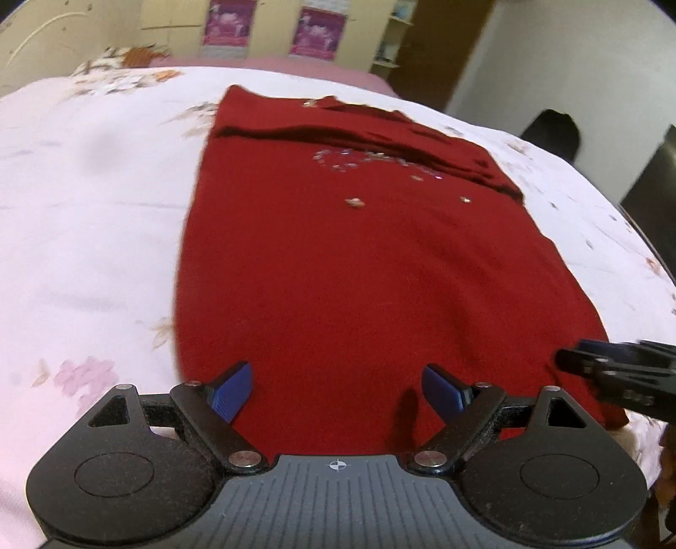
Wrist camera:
Prompt: Depth of the spot at x=224, y=45 from the viewer? (Unit: centimetres)
Response: 183.6

Prompt: Which is closer to the camera if you compare the spot at x=429, y=305 and the spot at x=327, y=448?
Response: spot at x=327, y=448

Prompt: The bed near x=84, y=210 is how far from the camera? (Unit: centimetres)
Response: 16.2

Prompt: Quick one: depth of the spot at x=519, y=370? (Unit: centimetres)
Response: 18.5

